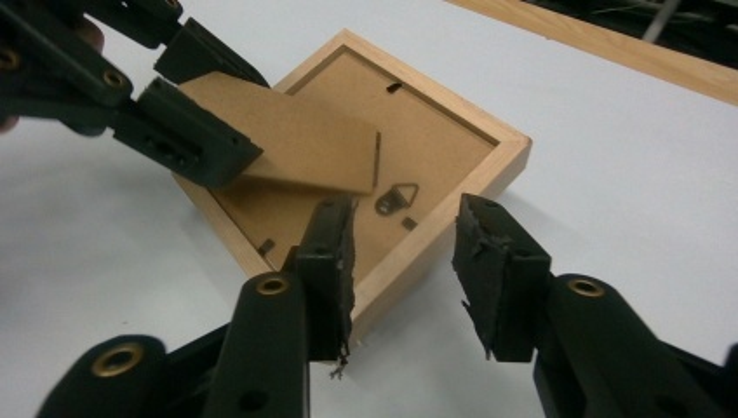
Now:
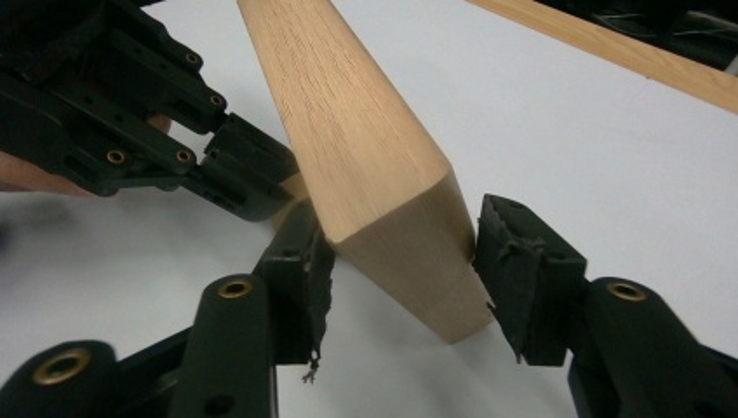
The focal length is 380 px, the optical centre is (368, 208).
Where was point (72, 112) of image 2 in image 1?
out of view
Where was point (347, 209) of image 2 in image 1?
moved
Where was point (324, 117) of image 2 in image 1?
moved
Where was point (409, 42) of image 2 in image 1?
[325, 19]
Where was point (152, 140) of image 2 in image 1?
moved
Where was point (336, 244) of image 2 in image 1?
moved
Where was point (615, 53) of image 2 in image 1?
[522, 19]
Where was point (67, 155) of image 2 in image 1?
out of view
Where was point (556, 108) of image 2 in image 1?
[464, 70]
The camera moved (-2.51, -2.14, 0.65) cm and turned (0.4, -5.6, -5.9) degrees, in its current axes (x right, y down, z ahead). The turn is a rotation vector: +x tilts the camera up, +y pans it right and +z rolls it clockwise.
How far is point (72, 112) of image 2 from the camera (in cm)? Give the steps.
In image 1: out of view, so can't triangulate
Depth by eye ≈ 12.4 cm
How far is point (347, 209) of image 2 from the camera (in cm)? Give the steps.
In image 1: it moved, so can't triangulate
Depth by eye ≈ 7.7 cm
